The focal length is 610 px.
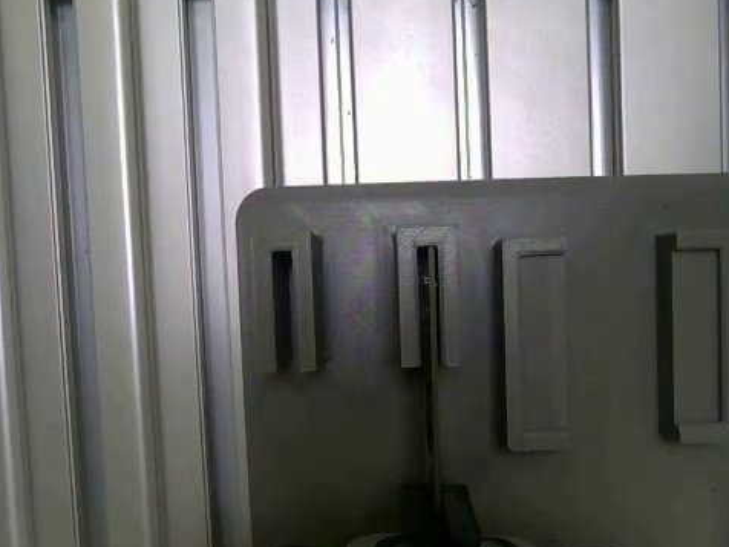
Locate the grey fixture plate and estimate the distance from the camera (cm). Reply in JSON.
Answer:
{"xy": [343, 451], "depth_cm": 16.9}

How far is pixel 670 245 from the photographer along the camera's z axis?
16.5cm

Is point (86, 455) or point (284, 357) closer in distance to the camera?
point (284, 357)

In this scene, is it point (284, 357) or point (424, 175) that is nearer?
point (284, 357)

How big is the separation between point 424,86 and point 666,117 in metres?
0.073

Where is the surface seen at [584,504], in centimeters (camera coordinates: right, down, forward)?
(6.4, 6.7, 16.7)

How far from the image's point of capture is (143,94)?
0.602 feet

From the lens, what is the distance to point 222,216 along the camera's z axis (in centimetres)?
18.2

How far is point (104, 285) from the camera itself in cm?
18.1

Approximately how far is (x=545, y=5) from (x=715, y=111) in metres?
0.060

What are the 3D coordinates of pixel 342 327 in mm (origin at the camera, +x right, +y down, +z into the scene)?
(-6, 15, 171)

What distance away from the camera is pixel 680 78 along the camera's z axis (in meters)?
0.180

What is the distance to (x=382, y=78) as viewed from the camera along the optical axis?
181 millimetres

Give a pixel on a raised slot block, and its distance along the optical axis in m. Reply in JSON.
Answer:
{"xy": [428, 299], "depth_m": 0.154}

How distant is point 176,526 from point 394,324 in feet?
0.294

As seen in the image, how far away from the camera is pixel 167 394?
0.179m

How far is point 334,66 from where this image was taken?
0.604 feet

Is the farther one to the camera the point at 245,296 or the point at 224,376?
the point at 224,376

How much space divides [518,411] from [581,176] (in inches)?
2.73
